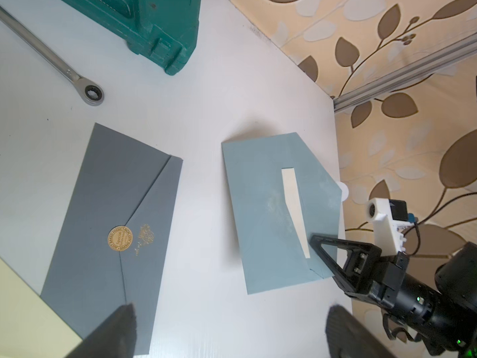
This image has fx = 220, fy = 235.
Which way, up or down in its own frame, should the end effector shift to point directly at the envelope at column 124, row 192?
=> down
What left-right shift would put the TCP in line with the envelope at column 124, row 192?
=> left: 12.3 centimetres
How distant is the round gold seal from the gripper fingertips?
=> 19.5 centimetres
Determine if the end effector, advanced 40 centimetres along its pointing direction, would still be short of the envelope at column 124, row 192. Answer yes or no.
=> no
